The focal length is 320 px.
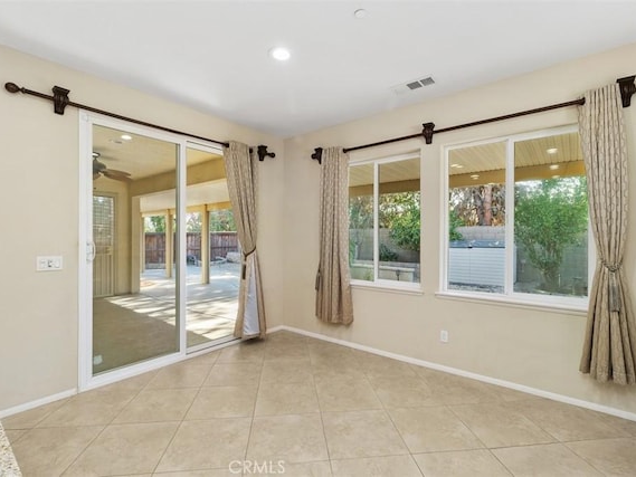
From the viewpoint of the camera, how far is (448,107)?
3.10 m

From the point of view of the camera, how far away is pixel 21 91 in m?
2.35

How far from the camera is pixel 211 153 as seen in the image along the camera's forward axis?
3707 mm

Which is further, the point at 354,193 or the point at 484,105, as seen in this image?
the point at 354,193

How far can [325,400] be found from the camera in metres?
2.55

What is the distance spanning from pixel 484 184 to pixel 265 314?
297 centimetres

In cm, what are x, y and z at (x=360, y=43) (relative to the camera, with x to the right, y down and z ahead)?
(31, -143, 232)

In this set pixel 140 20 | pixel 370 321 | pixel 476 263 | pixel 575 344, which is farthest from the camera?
pixel 370 321

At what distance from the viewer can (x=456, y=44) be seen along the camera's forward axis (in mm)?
2330

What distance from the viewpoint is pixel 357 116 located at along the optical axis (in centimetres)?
368

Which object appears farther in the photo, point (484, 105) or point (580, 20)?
point (484, 105)

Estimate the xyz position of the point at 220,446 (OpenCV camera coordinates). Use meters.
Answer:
(-0.61, 1.30, 2.00)

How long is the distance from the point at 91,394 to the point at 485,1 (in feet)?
13.2

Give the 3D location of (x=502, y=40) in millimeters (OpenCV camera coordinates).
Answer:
(1326, -1422, 2287)

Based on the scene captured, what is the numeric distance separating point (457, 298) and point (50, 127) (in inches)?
148

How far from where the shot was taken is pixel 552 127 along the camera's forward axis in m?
2.64

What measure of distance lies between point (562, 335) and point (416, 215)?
5.30 ft

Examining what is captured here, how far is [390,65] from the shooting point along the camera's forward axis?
261 cm

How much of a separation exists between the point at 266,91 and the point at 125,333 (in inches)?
106

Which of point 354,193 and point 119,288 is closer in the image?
point 119,288

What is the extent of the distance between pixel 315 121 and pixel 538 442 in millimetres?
3546

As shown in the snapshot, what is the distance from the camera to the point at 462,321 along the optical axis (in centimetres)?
301

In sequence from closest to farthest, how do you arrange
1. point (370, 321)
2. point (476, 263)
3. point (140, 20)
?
point (140, 20) < point (476, 263) < point (370, 321)
